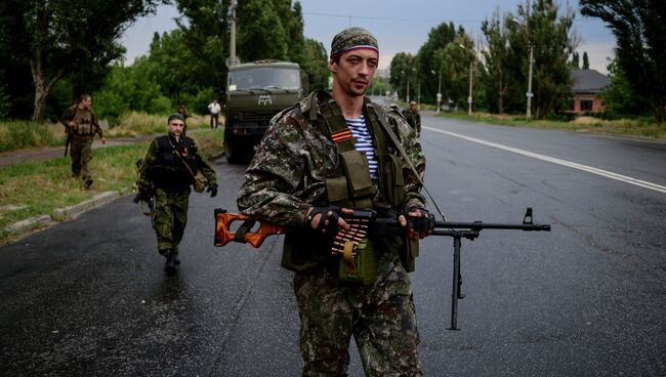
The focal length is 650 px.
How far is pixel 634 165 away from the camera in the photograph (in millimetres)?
16344

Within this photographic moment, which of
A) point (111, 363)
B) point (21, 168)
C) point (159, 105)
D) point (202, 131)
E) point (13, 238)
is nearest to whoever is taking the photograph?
point (111, 363)

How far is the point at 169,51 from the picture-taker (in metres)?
65.6

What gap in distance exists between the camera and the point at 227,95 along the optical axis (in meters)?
18.0

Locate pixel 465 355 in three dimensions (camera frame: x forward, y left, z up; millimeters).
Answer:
(4191, -850, -1074)

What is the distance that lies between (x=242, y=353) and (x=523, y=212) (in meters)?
6.42

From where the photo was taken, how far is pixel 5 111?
21891 millimetres

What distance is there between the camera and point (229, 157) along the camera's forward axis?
18359mm

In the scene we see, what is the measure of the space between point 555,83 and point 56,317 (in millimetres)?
51710

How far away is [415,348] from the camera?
103 inches

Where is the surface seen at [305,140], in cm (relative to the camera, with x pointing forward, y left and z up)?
(266, 11, 19)

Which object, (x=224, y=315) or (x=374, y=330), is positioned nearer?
(x=374, y=330)

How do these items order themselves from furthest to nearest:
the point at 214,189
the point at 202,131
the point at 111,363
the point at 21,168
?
the point at 202,131 > the point at 21,168 > the point at 214,189 > the point at 111,363

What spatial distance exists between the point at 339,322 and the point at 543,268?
4310 millimetres

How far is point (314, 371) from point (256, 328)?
7.01 ft

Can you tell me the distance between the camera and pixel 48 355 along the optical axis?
4289 millimetres

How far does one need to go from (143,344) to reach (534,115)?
2145 inches

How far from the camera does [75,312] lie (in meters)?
5.23

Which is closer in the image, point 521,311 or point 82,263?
point 521,311

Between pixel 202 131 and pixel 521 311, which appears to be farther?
pixel 202 131

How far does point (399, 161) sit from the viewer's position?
269 cm

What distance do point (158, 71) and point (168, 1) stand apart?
105 ft

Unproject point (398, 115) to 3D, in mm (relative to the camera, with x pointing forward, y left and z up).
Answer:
(2877, -286, 322)
